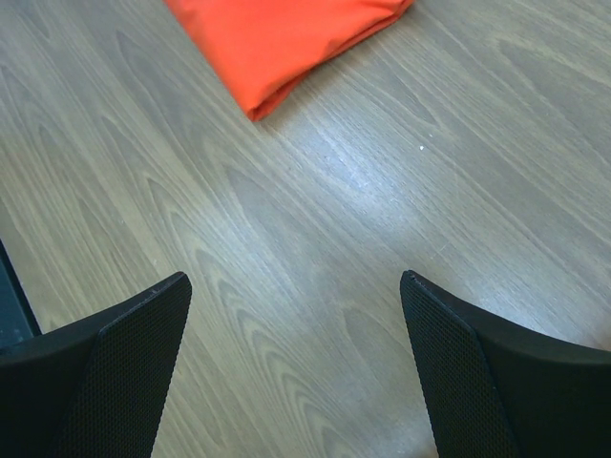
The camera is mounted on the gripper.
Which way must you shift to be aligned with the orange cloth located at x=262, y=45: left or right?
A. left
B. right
A. left
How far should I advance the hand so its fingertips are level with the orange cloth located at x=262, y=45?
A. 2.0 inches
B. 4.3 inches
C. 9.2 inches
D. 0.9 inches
C. 9.2 inches
